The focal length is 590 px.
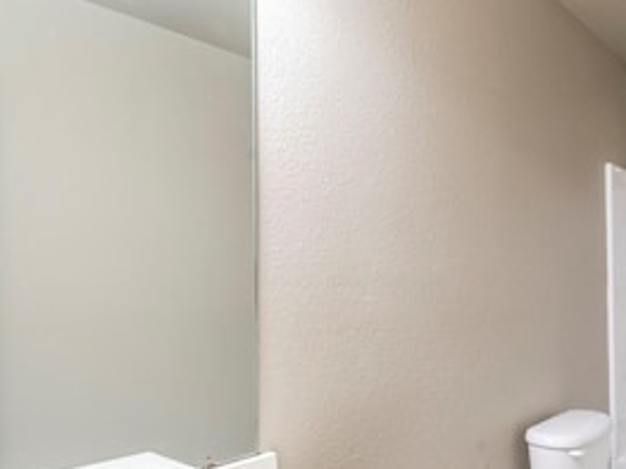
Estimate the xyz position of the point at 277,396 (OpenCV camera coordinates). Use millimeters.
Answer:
(-67, 361, 1306)

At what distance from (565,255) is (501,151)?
582 mm

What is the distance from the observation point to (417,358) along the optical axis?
1.60 meters

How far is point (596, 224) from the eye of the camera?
2.47 meters

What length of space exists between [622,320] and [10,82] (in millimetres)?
2493

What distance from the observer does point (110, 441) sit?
1.15 m

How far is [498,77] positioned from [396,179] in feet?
2.24

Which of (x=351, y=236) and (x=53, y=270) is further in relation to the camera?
(x=351, y=236)

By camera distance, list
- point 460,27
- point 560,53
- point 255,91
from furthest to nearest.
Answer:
point 560,53 > point 460,27 > point 255,91

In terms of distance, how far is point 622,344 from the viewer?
253 centimetres

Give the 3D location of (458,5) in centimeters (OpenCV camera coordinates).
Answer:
(47, -70, 190)

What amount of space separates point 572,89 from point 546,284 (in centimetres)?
86

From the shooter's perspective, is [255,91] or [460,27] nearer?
[255,91]

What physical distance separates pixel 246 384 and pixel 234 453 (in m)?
0.14

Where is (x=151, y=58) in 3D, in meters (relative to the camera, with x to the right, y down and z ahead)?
(-0.30, -0.33, 1.33)

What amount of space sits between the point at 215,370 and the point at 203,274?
7.8 inches

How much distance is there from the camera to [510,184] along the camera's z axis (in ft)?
6.60

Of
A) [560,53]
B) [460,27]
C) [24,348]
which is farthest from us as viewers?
[560,53]

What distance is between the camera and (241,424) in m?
1.26

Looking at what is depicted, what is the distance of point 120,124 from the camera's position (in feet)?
4.15

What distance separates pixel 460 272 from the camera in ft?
5.82

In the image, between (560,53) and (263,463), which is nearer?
(263,463)

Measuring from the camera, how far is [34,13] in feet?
3.90
